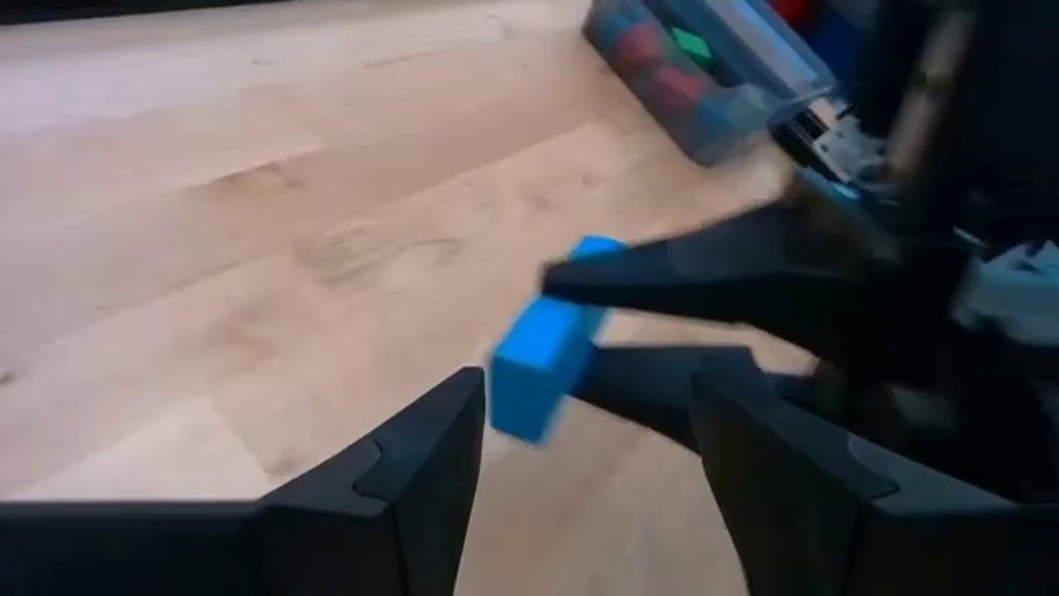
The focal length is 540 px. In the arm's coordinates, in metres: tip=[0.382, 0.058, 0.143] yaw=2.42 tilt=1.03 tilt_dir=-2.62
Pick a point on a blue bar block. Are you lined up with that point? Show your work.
Blue bar block: pixel (538, 363)
Going straight down, the gripper lands at: (544, 424)
Gap right in the picture ≈ -0.007 m
Gap up in the picture ≈ 0.010 m
Picture right, in the arm's axes = (cos(yaw), sin(yaw)) = (cos(2.42), sin(2.42)) = (-0.751, 0.661)
Picture up, in the arm's axes = (-sin(yaw), cos(yaw)) = (-0.661, -0.751)
Move = gap right * picture right + gap up * picture up = -0.007 * (-0.751, 0.661) + 0.010 * (-0.661, -0.751) = (-0.001, -0.012) m
Goal = tip + move = (0.382, 0.058) + (-0.001, -0.012) = (0.381, 0.046) m
Length of the move = sqrt((-0.001)^2 + (-0.012)^2) = 0.012 m
Lined up (within 0.02 m)? 0.012 < 0.02, so yes
